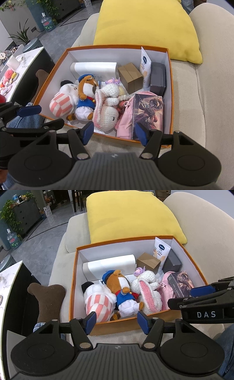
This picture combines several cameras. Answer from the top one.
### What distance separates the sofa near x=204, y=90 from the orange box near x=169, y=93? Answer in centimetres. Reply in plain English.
Around 21.0 cm, point to point.

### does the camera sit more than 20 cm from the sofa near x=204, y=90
yes

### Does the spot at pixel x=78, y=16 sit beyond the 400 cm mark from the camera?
no

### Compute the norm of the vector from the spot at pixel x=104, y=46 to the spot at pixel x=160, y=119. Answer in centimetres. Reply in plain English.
Straight line: 22.4 cm.

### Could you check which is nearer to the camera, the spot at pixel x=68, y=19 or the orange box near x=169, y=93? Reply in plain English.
The orange box near x=169, y=93 is nearer the lens.

